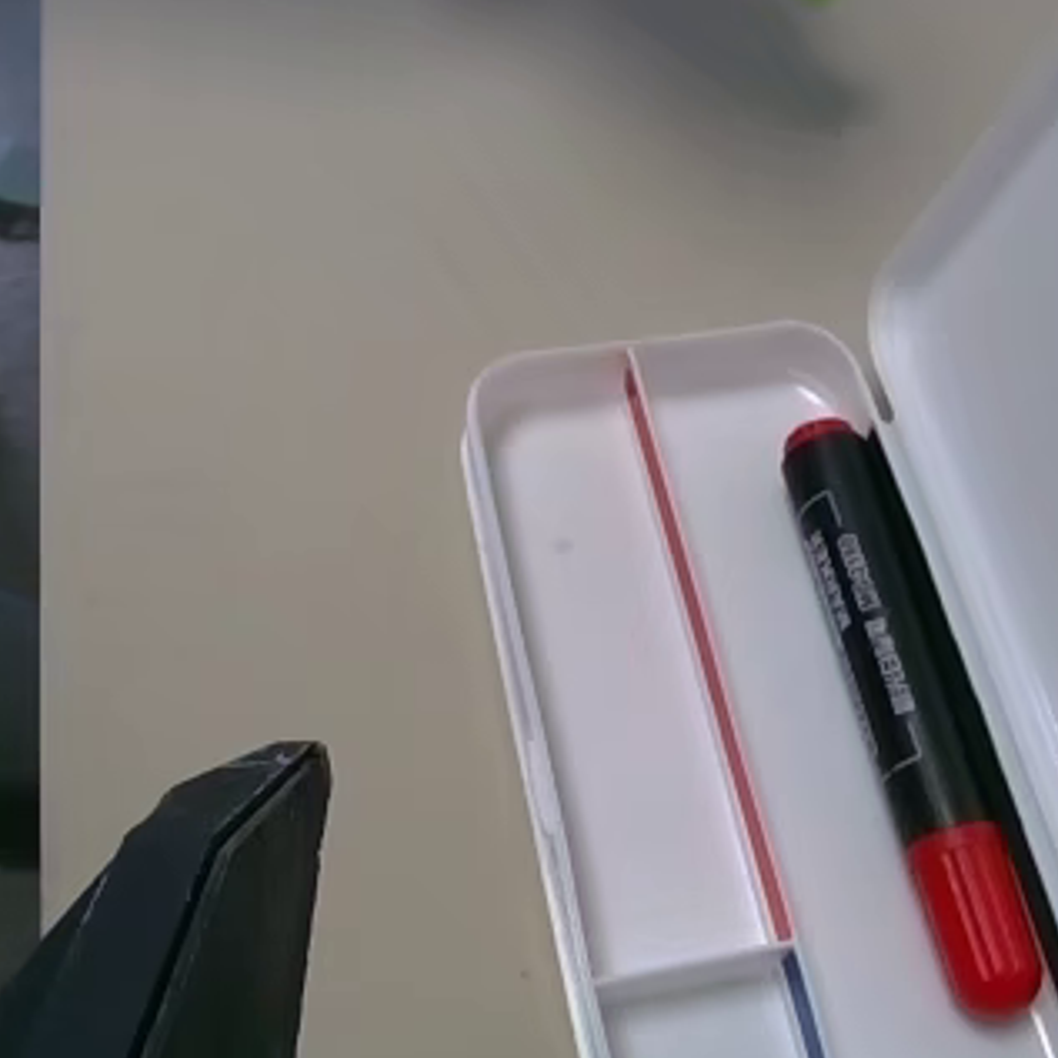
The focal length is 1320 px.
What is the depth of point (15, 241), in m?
1.327
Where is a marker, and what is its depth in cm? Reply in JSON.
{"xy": [956, 856], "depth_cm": 22.8}
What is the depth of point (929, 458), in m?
0.262
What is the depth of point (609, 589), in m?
0.261
